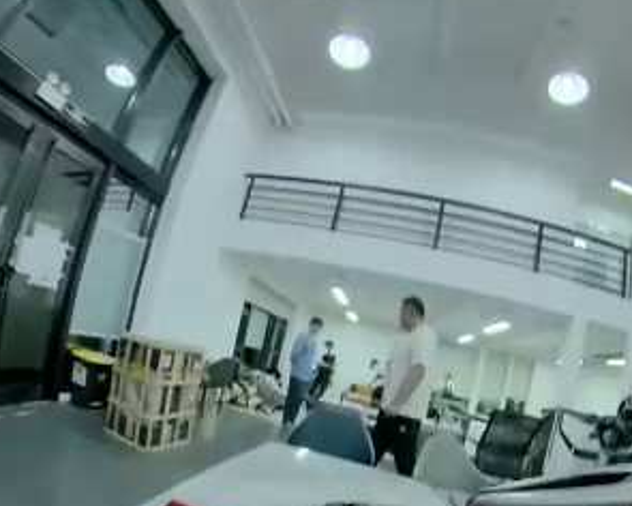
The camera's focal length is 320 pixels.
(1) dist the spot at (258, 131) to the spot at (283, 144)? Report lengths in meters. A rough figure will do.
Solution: The distance of the spot at (258, 131) from the spot at (283, 144) is about 0.44 m.
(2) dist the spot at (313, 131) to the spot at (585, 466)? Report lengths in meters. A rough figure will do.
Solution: The distance of the spot at (313, 131) from the spot at (585, 466) is about 5.60 m.
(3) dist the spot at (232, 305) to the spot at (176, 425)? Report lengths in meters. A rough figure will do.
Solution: The distance of the spot at (232, 305) from the spot at (176, 425) is about 2.73 m.
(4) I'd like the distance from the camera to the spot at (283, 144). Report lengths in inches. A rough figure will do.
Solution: The spot at (283, 144) appears at a camera distance of 206 in.
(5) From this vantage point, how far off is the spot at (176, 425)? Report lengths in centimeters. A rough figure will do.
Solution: The spot at (176, 425) is at a depth of 238 cm.
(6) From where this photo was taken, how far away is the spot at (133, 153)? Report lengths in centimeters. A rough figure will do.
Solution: The range from the camera to the spot at (133, 153) is 328 cm.
